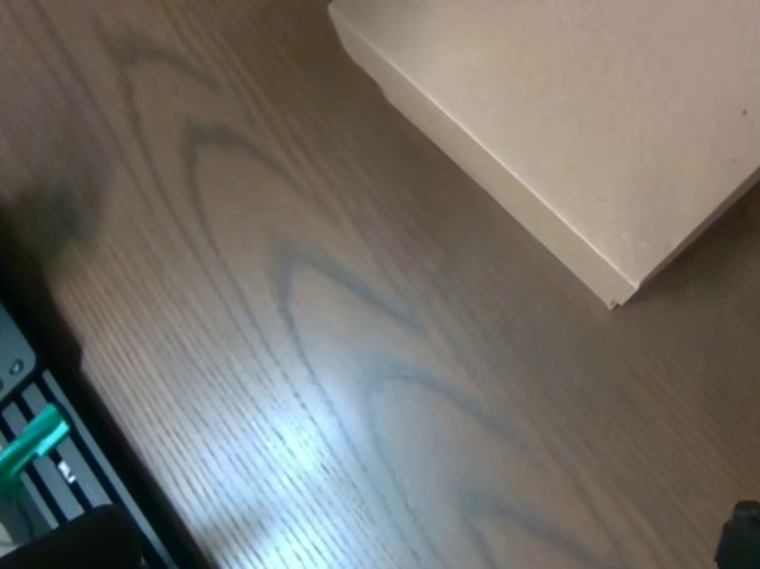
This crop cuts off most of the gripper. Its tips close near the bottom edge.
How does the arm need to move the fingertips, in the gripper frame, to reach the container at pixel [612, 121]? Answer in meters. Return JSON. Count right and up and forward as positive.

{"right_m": 0.080, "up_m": 0.047, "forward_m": 0.195}

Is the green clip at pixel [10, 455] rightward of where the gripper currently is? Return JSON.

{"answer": false}

